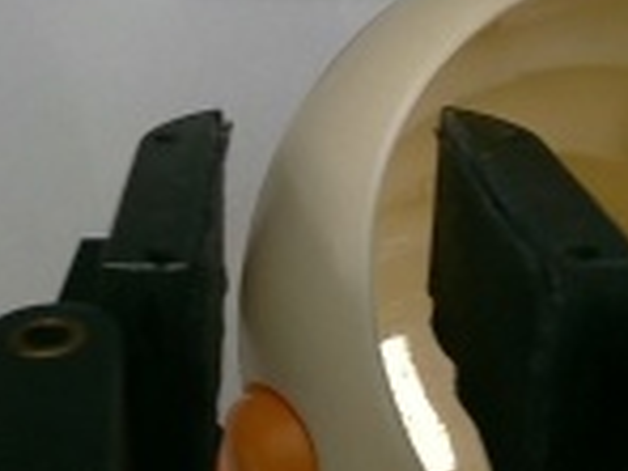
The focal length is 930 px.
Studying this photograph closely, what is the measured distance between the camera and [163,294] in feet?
0.24

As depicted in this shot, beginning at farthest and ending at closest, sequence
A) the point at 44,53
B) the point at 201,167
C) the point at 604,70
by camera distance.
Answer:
1. the point at 44,53
2. the point at 604,70
3. the point at 201,167

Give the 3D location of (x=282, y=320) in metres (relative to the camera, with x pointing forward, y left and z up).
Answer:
(0.092, 0.003, -0.008)

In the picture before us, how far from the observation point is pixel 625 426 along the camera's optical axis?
0.249 feet

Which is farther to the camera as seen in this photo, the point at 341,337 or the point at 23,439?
the point at 341,337

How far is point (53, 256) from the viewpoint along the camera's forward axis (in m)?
0.19

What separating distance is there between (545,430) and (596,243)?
0.01m

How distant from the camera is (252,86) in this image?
20.9 cm

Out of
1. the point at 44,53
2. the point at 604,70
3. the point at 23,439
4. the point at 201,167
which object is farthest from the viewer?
the point at 44,53

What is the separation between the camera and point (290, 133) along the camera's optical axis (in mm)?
99

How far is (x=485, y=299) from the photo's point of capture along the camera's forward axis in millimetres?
85

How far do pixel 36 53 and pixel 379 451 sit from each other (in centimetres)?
15.3

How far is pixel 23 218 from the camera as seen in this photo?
0.20 meters

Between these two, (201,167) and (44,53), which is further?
(44,53)

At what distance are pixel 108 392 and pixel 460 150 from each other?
0.149ft

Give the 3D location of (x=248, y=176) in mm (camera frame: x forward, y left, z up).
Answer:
(201, 15, 13)

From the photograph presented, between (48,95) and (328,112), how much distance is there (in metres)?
0.12

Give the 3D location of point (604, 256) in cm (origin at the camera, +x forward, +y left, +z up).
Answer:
(7.3, -2.2, -0.1)

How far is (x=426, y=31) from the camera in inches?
3.97

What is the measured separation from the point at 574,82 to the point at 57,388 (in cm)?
10.0

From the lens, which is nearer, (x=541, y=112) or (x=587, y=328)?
(x=587, y=328)

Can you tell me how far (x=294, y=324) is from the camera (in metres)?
0.09
